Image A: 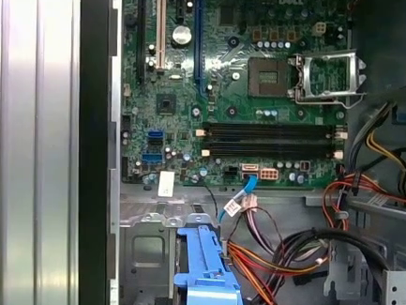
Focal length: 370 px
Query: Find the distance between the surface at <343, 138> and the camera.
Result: Around 0.394 m.
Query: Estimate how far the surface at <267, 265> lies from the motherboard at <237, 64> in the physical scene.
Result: Around 0.209 m.
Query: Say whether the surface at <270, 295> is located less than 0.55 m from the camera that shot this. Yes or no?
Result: Yes.
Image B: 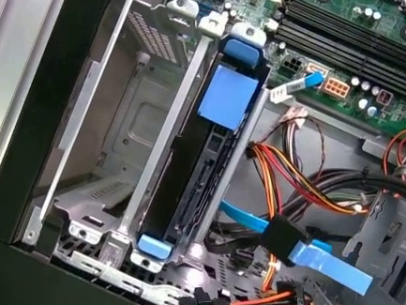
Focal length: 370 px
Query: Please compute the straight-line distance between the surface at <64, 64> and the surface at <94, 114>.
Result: Around 0.101 m.
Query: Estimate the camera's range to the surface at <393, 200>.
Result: Around 0.283 m.
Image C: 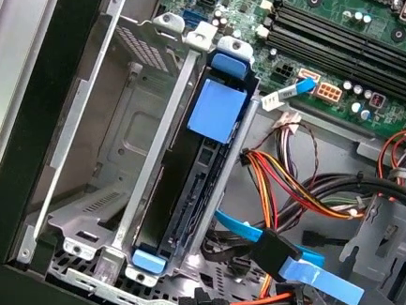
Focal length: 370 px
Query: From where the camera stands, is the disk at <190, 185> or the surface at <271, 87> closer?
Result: The disk at <190, 185>.
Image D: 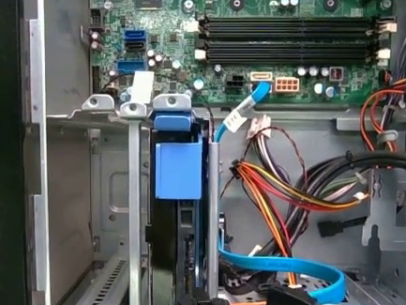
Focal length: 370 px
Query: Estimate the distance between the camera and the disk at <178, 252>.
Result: Around 0.177 m.
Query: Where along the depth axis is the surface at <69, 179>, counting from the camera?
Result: Around 0.266 m.
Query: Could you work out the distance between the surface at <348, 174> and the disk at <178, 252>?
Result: Around 0.191 m.
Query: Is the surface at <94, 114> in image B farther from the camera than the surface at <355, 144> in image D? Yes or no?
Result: No.
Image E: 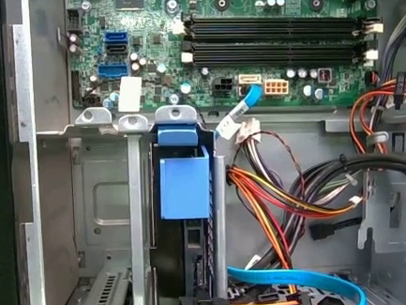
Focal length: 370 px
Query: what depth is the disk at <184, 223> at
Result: Around 0.162 m.
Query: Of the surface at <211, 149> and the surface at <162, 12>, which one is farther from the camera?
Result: The surface at <162, 12>.
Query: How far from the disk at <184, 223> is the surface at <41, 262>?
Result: Around 0.061 m.
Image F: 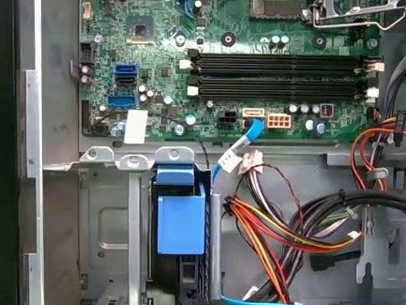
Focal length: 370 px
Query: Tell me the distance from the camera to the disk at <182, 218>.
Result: Around 0.164 m.
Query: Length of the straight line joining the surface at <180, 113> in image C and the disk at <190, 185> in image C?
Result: Around 0.038 m.
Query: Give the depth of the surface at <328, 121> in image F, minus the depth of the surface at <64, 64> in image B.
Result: 0.147 m.
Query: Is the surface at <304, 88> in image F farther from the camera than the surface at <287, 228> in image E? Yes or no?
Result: Yes.
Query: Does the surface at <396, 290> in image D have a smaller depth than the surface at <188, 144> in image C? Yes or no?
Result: No.
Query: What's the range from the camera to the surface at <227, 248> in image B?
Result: Around 0.278 m.
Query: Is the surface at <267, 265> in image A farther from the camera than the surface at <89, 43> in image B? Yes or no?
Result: Yes.
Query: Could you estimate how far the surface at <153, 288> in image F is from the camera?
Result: Around 0.167 m.
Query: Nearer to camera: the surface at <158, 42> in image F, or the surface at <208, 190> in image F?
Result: The surface at <208, 190> in image F.
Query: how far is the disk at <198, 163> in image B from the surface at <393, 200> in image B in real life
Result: Around 0.176 m.
